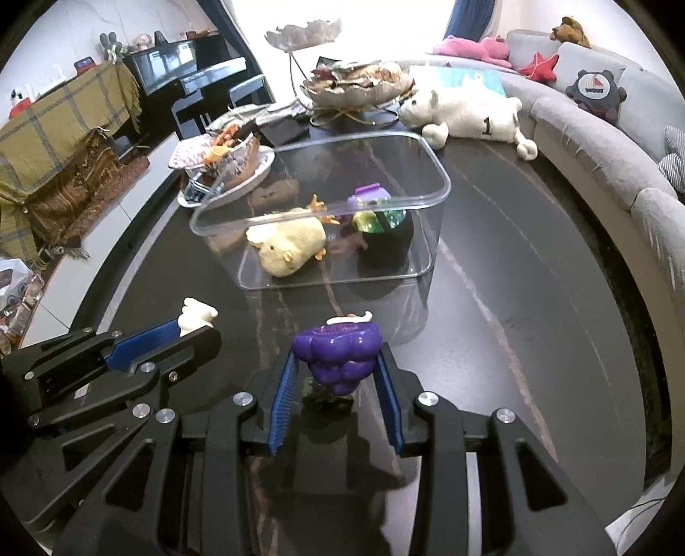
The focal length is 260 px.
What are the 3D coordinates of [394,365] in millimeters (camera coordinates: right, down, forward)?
(23, 34, 97)

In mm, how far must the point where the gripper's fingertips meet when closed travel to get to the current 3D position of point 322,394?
69

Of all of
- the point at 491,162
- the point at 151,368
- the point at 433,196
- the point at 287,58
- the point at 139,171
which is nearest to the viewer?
the point at 151,368

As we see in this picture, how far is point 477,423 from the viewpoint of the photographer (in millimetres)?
66

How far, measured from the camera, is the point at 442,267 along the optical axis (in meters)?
0.255

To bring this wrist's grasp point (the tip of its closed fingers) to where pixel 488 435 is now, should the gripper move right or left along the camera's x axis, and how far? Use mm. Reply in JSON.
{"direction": "right", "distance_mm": 47}

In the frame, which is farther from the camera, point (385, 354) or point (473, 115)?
point (473, 115)

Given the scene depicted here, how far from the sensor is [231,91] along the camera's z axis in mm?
1506

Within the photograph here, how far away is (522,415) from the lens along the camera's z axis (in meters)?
0.150

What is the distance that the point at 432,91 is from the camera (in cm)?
38.7

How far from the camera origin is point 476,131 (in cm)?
41.1

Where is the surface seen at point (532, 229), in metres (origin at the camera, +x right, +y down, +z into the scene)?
(0.253, -0.063, 0.263)

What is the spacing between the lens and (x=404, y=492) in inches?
5.43

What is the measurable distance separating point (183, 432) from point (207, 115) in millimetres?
2364

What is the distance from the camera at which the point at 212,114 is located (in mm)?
1701

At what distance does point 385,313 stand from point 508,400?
0.449 feet

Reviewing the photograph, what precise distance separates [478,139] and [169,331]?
1.933ft

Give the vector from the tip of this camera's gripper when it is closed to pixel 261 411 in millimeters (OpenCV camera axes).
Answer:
(-25, 6, -55)

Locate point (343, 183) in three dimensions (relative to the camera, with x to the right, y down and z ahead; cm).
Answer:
(1.2, -12.4, 32.9)

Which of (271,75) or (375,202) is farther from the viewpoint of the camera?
(271,75)

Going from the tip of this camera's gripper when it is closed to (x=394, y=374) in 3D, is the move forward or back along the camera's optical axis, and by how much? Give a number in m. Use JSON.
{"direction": "back", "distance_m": 0.038}

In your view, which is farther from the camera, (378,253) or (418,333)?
(378,253)

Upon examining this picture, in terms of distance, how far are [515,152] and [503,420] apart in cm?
54.0

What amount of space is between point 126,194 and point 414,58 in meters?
2.057

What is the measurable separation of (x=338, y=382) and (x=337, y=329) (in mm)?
24

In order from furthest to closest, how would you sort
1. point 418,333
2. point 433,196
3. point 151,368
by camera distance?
1. point 418,333
2. point 433,196
3. point 151,368

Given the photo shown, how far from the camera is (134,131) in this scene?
46.11 inches
